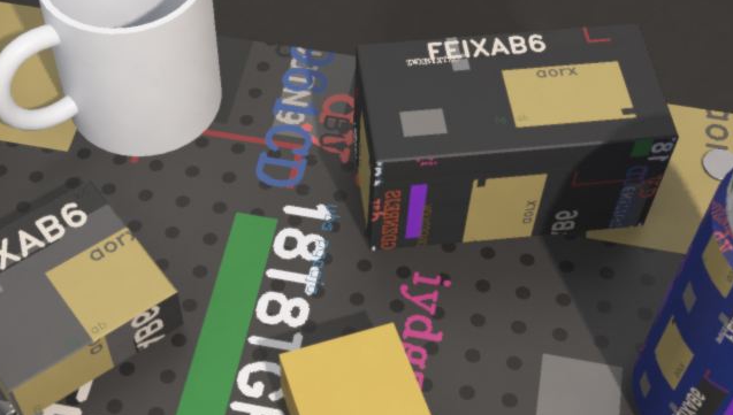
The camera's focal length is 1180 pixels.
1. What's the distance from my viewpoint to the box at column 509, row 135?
50.0 centimeters.
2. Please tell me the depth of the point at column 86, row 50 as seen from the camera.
51.4 centimeters.
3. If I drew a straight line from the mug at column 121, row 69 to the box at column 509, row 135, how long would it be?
17.2 centimeters.
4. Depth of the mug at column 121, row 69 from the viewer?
52.1 centimeters.
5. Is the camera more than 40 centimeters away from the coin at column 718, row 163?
Yes.
